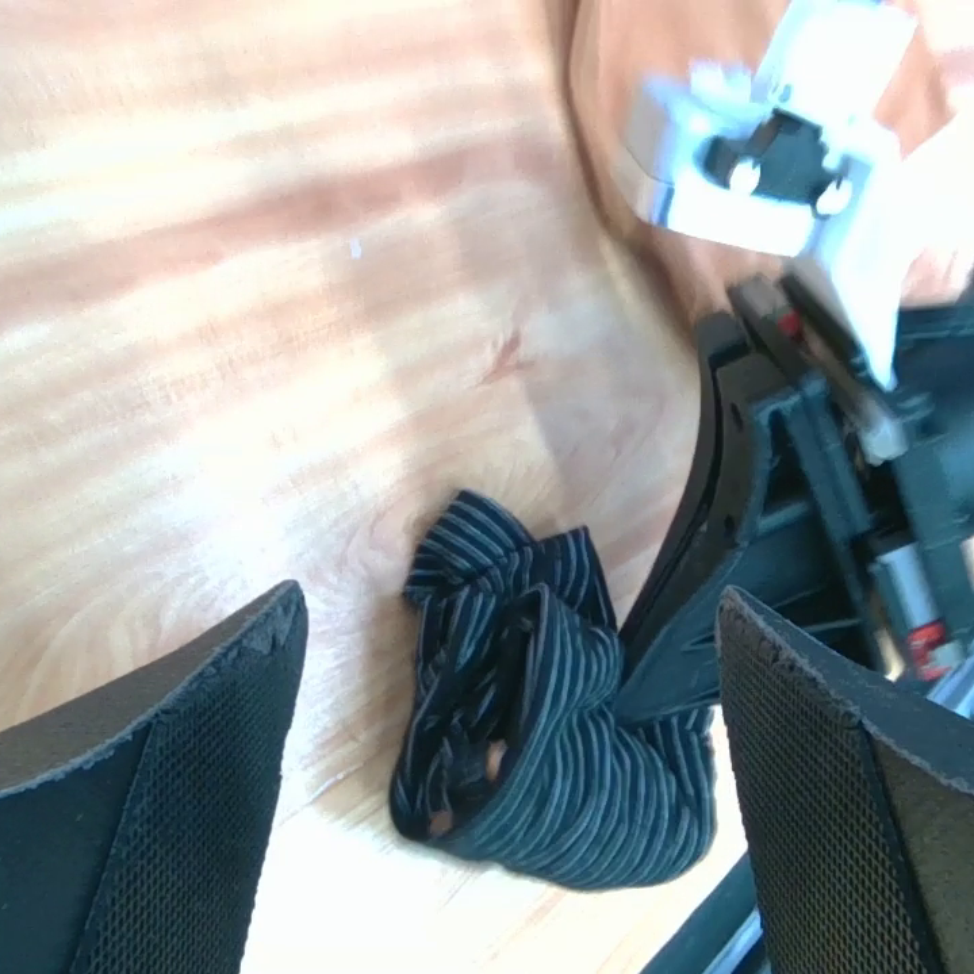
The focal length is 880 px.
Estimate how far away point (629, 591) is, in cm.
31.1
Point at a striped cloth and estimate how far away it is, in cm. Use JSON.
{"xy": [540, 789], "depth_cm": 22.0}
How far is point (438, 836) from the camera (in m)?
0.220
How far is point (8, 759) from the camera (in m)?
0.076
